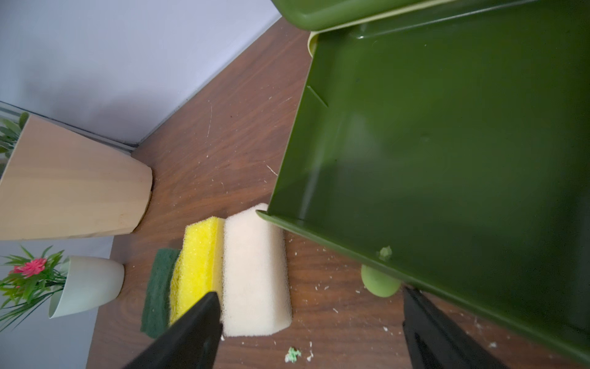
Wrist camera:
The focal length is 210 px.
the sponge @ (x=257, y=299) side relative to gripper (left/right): Left.
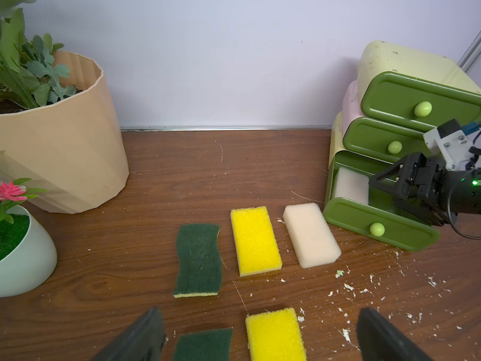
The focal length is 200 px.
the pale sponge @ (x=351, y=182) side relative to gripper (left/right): Right.
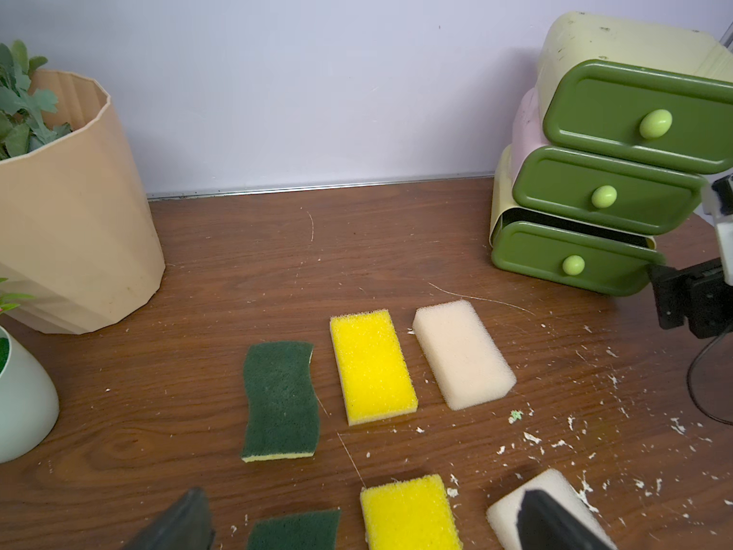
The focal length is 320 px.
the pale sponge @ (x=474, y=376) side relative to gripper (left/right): Right.
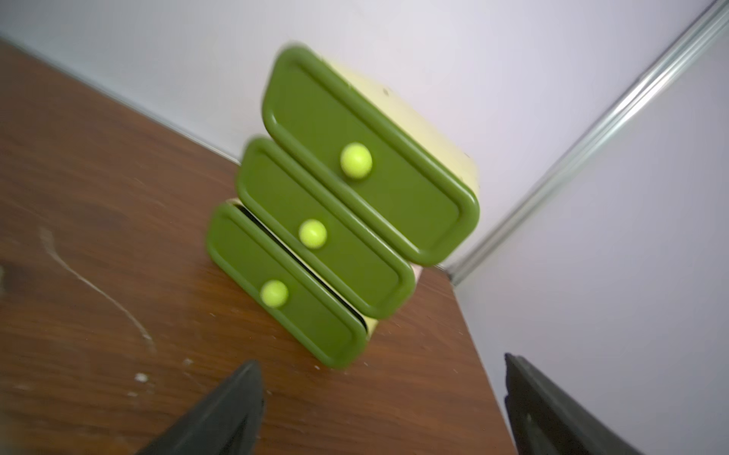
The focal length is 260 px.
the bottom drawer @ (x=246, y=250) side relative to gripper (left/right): Left.
